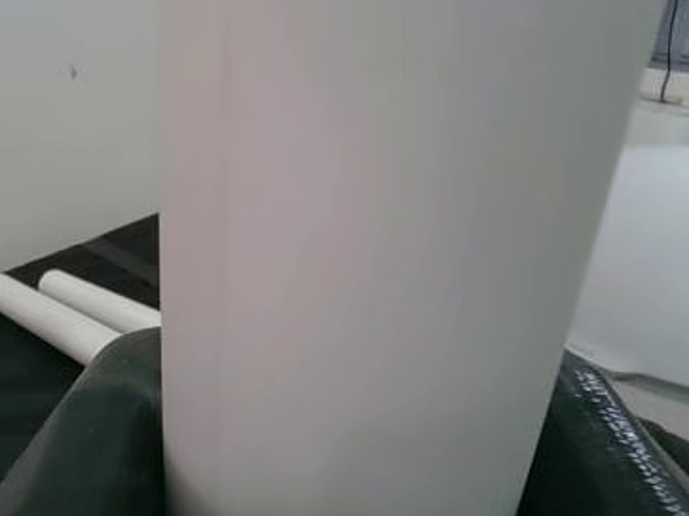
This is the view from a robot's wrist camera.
**what depth is the spot at (185, 378) at**
Looks like 0.061 m.

**I want to know how far the spot at (122, 442) is from the camera.**
Estimated at 0.063 m.

**Determine the distance from the spot at (560, 257) to the spot at (686, 490).**
Around 0.022 m, point to point.

**Distance, the spot at (122, 442) to the spot at (211, 372)?**
I get 0.011 m.

